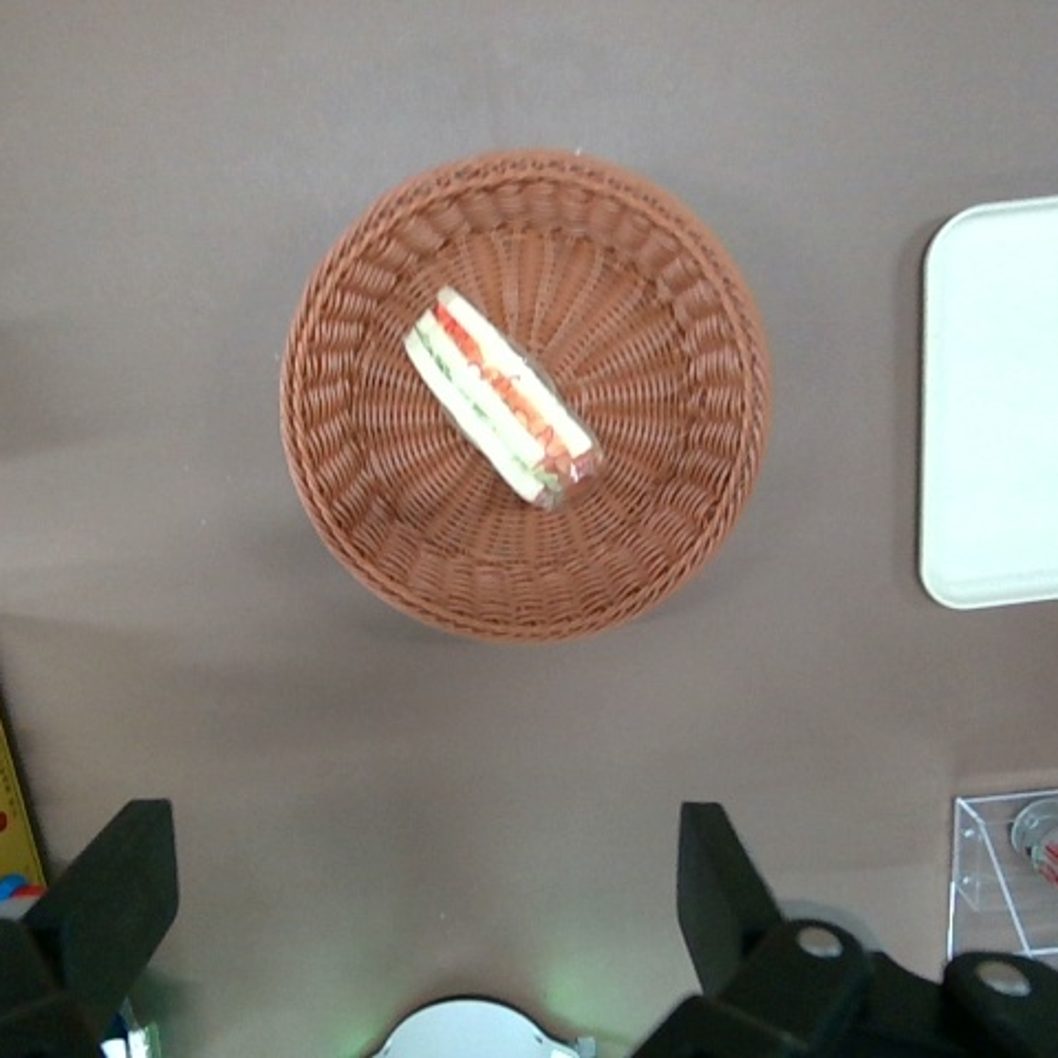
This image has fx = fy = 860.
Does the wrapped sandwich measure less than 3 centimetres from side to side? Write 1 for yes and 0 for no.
0

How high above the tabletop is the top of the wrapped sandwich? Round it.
approx. 13 centimetres

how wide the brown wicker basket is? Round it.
approx. 29 centimetres

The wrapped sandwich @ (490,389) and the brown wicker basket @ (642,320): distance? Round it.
approx. 13 centimetres

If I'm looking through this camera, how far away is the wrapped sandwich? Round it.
approx. 48 centimetres

